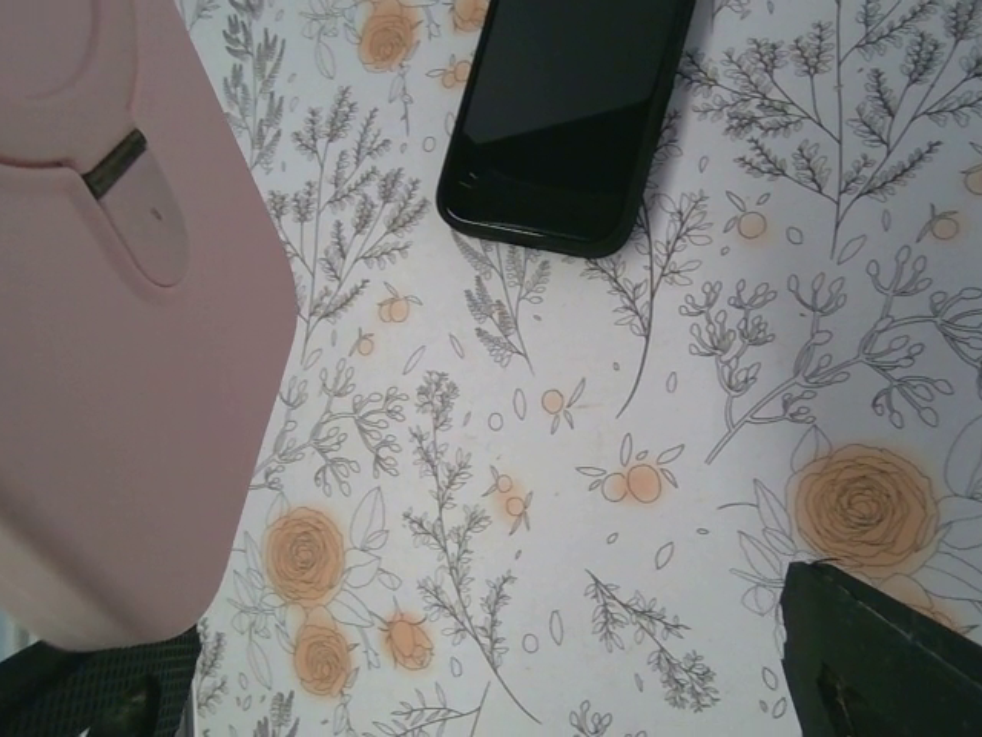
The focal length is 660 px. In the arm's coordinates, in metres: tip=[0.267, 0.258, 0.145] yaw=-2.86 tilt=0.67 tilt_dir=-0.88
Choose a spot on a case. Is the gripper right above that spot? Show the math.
Case: at (28, 307)
Where the gripper would land: (623, 535)
Gap right in the picture ≈ -0.025 m
Gap up in the picture ≈ 0.033 m
Picture right, in the arm's axes = (cos(yaw), sin(yaw)) = (cos(-2.86), sin(-2.86)) = (-0.961, -0.278)
Picture up, in the arm's axes = (-sin(yaw), cos(yaw)) = (0.278, -0.961)
Move = gap right × picture right + gap up × picture up = -0.025 × (-0.961, -0.278) + 0.033 × (0.278, -0.961) = (0.033, -0.025) m
Target = tip + move = (0.267, 0.258) + (0.033, -0.025) = (0.300, 0.233) m
Distance to move = √(0.033² + (-0.025)²) = 0.041 m
Lined up (within 0.02 m)? 0.041 ≥ 0.02, so no
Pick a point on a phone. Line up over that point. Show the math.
Phone: at (565, 115)
Where the gripper would land: (623, 535)
Gap right in the picture ≈ -0.014 m
Gap up in the picture ≈ 0.148 m
Picture right, in the arm's axes = (cos(yaw), sin(yaw)) = (cos(-2.86), sin(-2.86)) = (-0.961, -0.278)
Picture up, in the arm's axes = (-sin(yaw), cos(yaw)) = (0.278, -0.961)
Move = gap right × picture right + gap up × picture up = -0.014 × (-0.961, -0.278) + 0.148 × (0.278, -0.961) = (0.055, -0.138) m
Target = tip + move = (0.267, 0.258) + (0.055, -0.138) = (0.322, 0.120) m
Distance to move = √(0.055² + (-0.138)²) = 0.149 m
Already lined up (within 0.02 m)? 0.149 ≥ 0.02, so no
